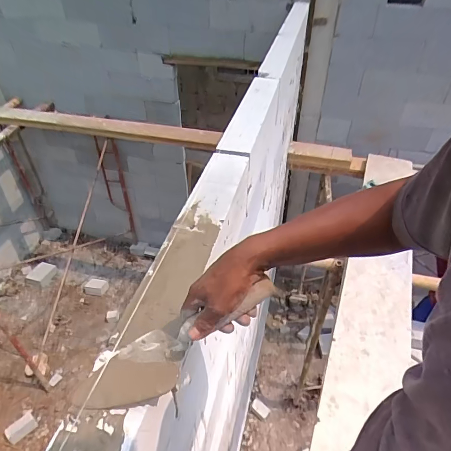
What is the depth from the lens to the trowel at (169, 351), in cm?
49.6
